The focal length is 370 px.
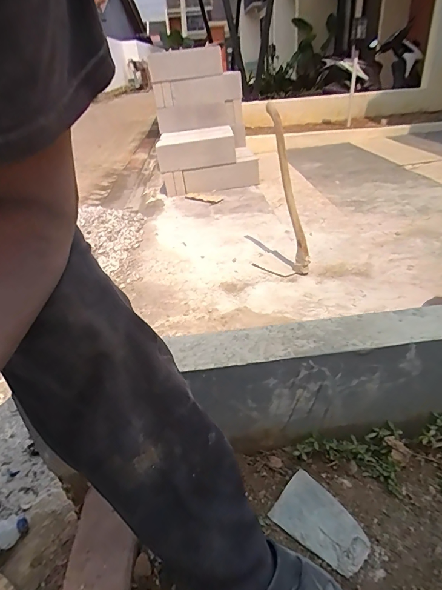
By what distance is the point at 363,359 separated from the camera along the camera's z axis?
60.2 centimetres

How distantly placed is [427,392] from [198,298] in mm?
1077

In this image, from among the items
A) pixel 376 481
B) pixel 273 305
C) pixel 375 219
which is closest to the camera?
pixel 376 481

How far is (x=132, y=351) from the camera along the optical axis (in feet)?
1.06

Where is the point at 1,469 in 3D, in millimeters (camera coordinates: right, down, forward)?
(-606, 480, 1021)

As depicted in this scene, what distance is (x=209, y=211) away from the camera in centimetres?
263.6

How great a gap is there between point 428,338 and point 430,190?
2.17 metres

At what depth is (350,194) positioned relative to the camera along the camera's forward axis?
262.5 centimetres

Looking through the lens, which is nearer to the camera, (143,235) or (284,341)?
(284,341)

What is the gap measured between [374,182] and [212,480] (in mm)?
2665

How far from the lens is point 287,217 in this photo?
2.21 meters

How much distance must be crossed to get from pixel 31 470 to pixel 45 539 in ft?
0.86

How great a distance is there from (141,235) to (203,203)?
0.65 m

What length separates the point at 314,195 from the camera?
250.7 centimetres

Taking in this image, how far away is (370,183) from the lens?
267.3cm

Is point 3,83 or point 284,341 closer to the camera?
point 3,83

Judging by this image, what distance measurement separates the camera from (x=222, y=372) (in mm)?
595

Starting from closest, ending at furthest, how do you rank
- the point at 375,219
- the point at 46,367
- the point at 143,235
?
the point at 46,367 → the point at 375,219 → the point at 143,235

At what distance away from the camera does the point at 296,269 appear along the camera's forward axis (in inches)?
65.57

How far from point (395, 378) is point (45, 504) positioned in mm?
831

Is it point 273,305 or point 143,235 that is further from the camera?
point 143,235

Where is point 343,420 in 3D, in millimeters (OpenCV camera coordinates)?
(227, 232, 686)

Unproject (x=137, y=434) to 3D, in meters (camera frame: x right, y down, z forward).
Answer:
(-0.078, 0.131, 0.348)
